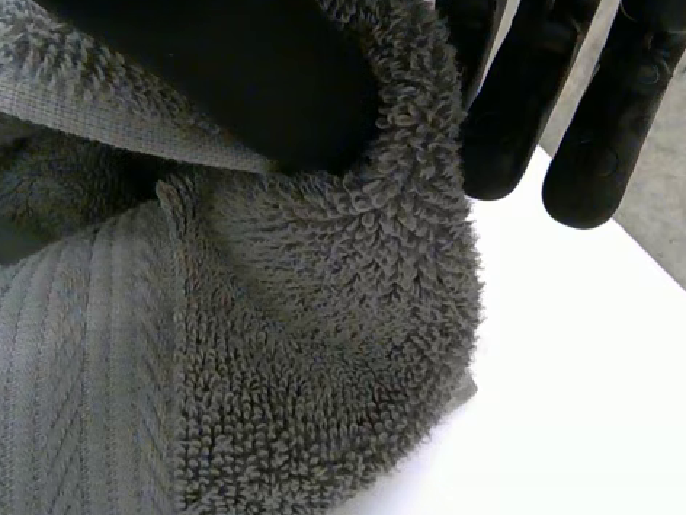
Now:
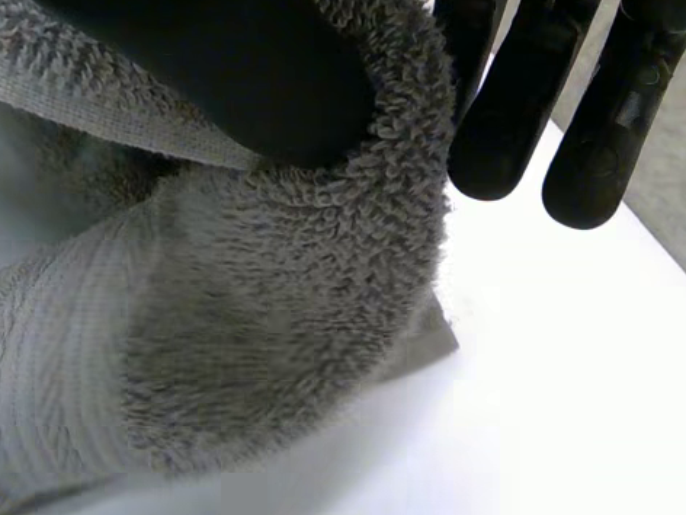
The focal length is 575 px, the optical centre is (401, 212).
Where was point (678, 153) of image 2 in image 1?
[676, 173]
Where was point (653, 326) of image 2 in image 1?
[674, 358]
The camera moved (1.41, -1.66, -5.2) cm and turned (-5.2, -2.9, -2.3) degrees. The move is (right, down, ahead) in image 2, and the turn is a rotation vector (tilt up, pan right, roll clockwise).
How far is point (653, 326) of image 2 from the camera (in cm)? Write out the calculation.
Match in image 1: (674, 358)
Lens distortion: small
With the camera's turn undone = (674, 358) rotated by (5.2, 2.9, 2.3) degrees = (700, 318)
Shift in x = 700 - 653 = 47 px
Pixels from centre = 700 - 401 = 299 px
Depth = (focal length * move right - pixels from centre * move ahead) / shift = (575 * 1.41 - 299 * (-5.2)) / 47 = (810.75 - (-1554.8)) / 47 = 2365.55 / 47 = 50.3 cm
